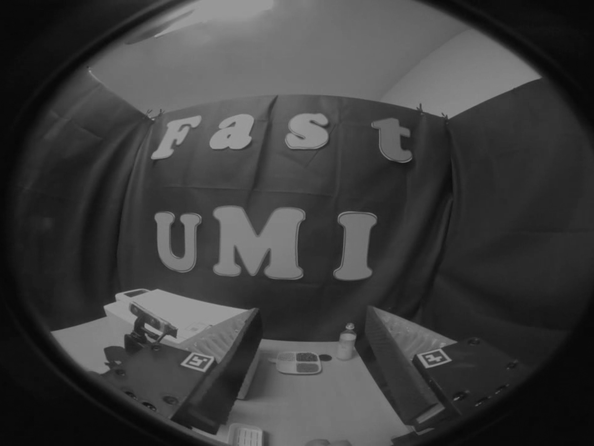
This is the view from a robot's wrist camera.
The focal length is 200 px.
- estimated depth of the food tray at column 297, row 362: 56.0 cm.
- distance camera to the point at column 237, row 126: 82.5 cm.
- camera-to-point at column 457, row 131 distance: 64.6 cm.
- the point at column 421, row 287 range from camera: 72.6 cm.
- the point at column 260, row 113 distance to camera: 82.8 cm.
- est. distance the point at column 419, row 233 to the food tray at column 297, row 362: 76.3 cm.
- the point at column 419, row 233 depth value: 72.2 cm.
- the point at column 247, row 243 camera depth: 77.3 cm.
